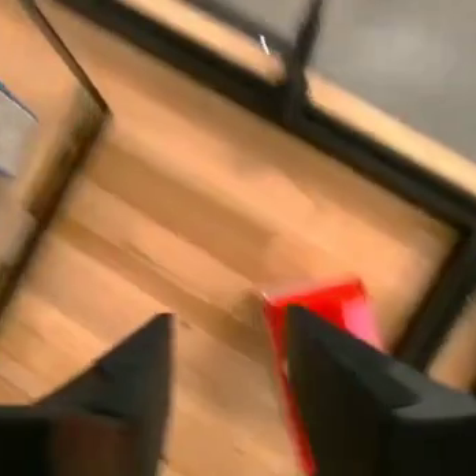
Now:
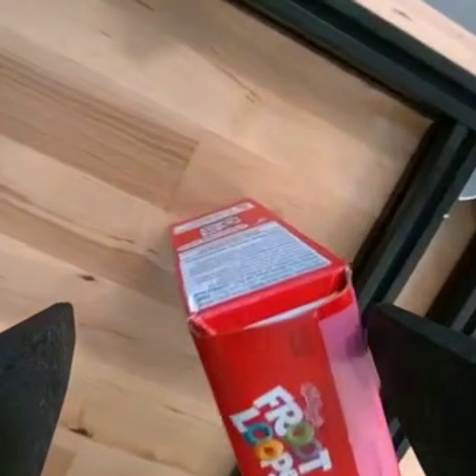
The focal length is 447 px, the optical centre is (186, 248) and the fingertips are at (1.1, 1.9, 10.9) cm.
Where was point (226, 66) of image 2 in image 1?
[302, 186]
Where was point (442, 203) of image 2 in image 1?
[468, 295]
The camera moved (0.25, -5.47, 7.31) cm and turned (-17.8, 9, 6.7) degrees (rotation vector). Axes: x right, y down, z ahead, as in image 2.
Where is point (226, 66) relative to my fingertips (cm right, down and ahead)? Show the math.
Same point in image 1: (302, 186)
Lens distortion: small
Without the rotation = (302, 186) rotated by (17.8, -9, -6.7) degrees = (220, 27)
Shift in y = 27 - 66 = -39 px
Pixels from centre = 27 - 248 = -221 px
Depth = (focal length * move down - pixels from centre * move ahead) / shift = (447 * (-5.47) - (-221) * 7.31) / (-39) = (-2445.09 - (-1615.51)) / (-39) = -829.58 / (-39) = 21.3 cm
Right of the camera = (x - centre x) * depth / focal length = (226 - 186) * 21.3 / 447 = 1.9 cm
Down from the camera = (y - centre y) * depth / focal length = (66 - 248) * 21.3 / 447 = -8.7 cm
Offset = (right, down, depth) - fingertips = (1.9, -8.7, 21.3) - (1.1, 1.9, 10.9) = (0.8, -10.6, 10.4) cm
Between the fingers? no
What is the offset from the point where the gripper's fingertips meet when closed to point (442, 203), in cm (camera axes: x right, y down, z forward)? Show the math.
Same point in image 1: (468, 295)
Lens distortion: small
Without the rotation = (468, 295) rotated by (17.8, -9, -6.7) degrees = (379, 129)
Shift in y = 129 - 203 = -74 px
Pixels from centre = 129 - 248 = -119 px
Depth = (focal length * move down - pixels from centre * move ahead) / shift = (447 * (-5.47) - (-119) * 7.31) / (-74) = (-2445.09 - (-869.89)) / (-74) = -1575.2 / (-74) = 21.3 cm
Right of the camera = (x - centre x) * depth / focal length = (442 - 186) * 21.3 / 447 = 12.2 cm
Down from the camera = (y - centre y) * depth / focal length = (203 - 248) * 21.3 / 447 = -2.1 cm
Offset = (right, down, depth) - fingertips = (12.2, -2.1, 21.3) - (1.1, 1.9, 10.9) = (11.1, -4.0, 10.4) cm
Between the fingers? no
